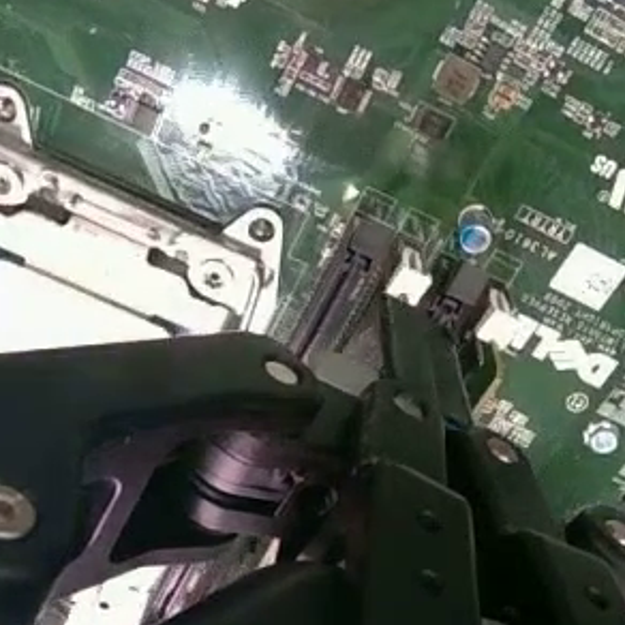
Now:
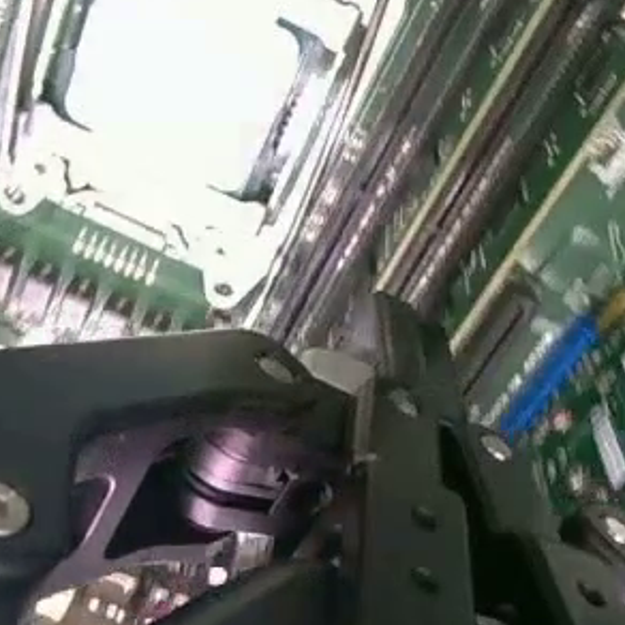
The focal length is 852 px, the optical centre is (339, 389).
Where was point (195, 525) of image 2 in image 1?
on the gripper
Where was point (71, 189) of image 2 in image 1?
out of view
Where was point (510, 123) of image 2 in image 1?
hidden
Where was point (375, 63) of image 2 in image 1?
hidden
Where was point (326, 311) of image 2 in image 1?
hidden
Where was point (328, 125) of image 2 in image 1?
hidden
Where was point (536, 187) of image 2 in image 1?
hidden
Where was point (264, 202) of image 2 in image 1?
hidden
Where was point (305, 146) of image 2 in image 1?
hidden
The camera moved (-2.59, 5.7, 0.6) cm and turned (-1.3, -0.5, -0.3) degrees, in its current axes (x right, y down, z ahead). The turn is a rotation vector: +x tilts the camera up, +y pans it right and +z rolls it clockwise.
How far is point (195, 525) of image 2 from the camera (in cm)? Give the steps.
Same point in image 1: it moves with the camera, so can't triangulate
Estimated depth ≈ 11.0 cm
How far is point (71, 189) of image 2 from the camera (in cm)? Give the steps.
Same point in image 1: out of view, so can't triangulate
Estimated depth ≈ 20.4 cm
